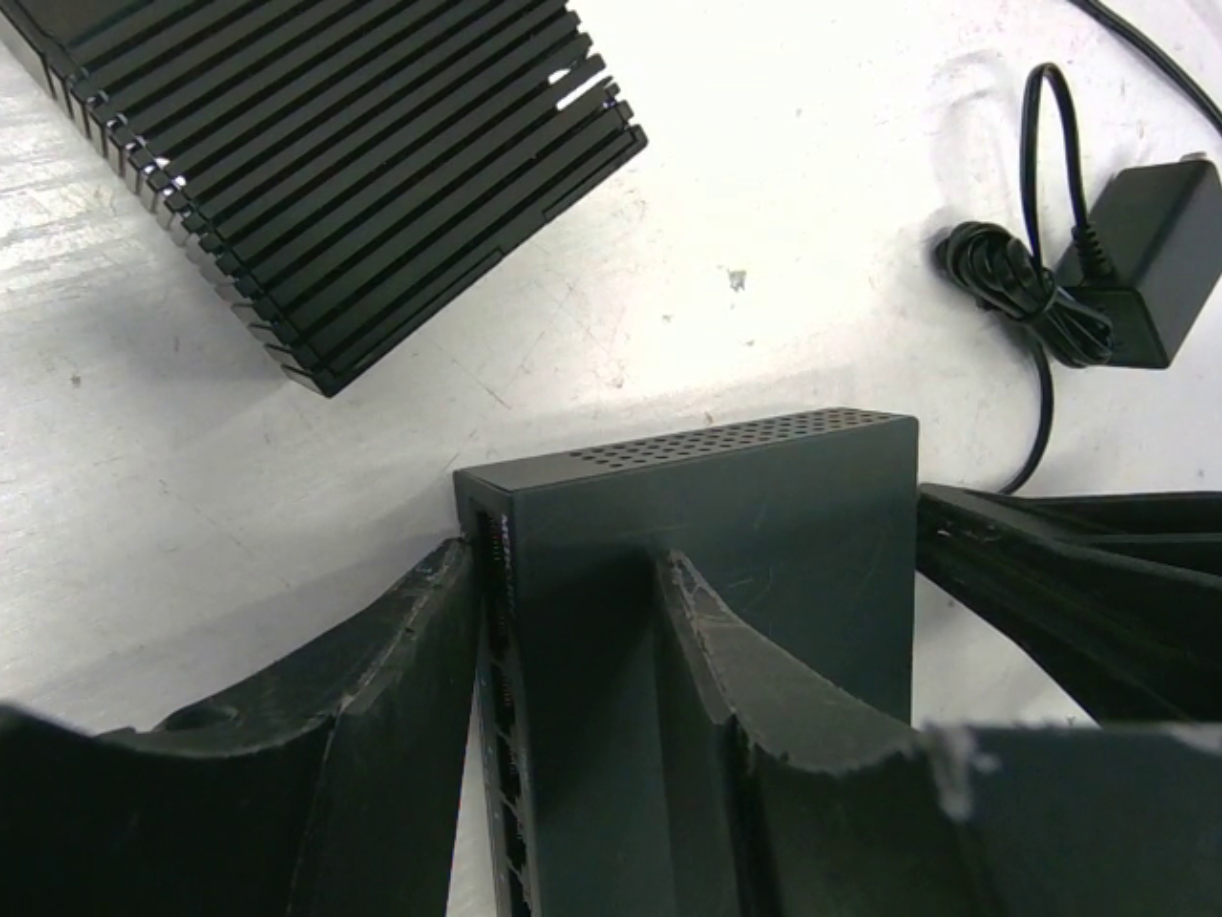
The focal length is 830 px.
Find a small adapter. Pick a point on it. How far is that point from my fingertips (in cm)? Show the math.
Where the fingertips would meet: at (566, 563), depth: about 14.9 cm
Small adapter: at (1169, 239), depth: about 21.5 cm
Ahead = object depth - fingertip depth = 21.5 - 14.9 = 6.6 cm
Right of the fingertips: about 15.6 cm
Down from the fingertips: about -7.7 cm
Straight-line distance = sqrt(ahead^2 + right^2 + down^2) = sqrt(6.6^2 + 15.6^2 + (-7.7)^2) = 18.6 cm
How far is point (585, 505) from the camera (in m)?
0.141
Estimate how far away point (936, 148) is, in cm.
20.6
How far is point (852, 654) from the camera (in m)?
0.181
